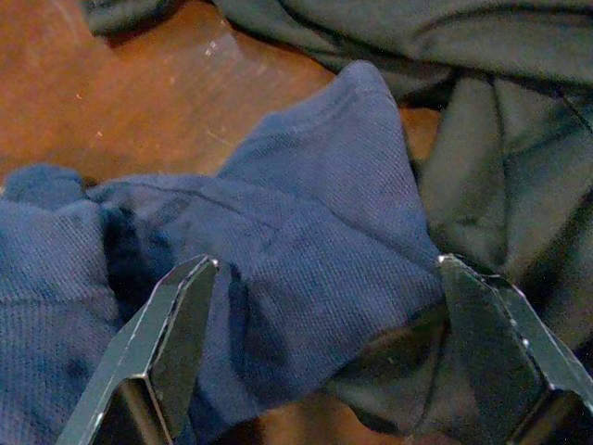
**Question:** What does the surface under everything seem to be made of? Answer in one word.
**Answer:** Wood

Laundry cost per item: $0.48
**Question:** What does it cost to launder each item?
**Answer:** $0.48 per item

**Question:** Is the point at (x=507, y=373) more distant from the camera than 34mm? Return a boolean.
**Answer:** True

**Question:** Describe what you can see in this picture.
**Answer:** Two gripper fingers are positioned around a crumpled navy blue piece of fabric, with a dark grey-green fabric item beside it on a shiny reddish-brown surface.

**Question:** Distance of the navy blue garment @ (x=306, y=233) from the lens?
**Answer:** Roughly 114mm

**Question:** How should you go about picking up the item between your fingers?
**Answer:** Pinch a fold of the soft fabric firmly and lift slowly so it doesn't slip or snag.

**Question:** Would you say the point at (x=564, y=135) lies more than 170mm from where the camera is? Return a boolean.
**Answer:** False

